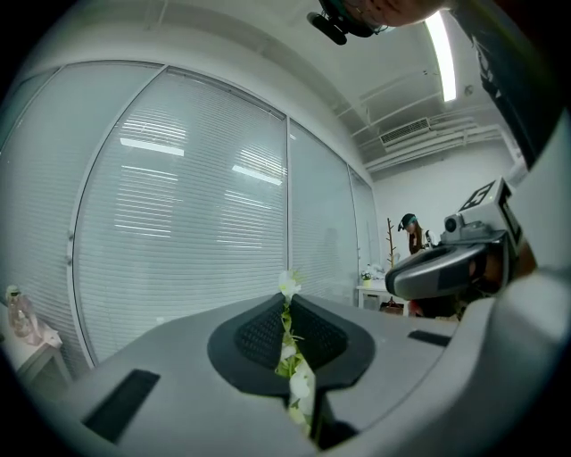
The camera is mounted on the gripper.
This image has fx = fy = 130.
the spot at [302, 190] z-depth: 99.9 cm
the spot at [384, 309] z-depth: 185.8 cm
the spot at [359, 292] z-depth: 129.3 cm
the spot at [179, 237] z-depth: 49.3 cm
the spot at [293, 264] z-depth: 83.6 cm
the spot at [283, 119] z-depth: 102.0 cm
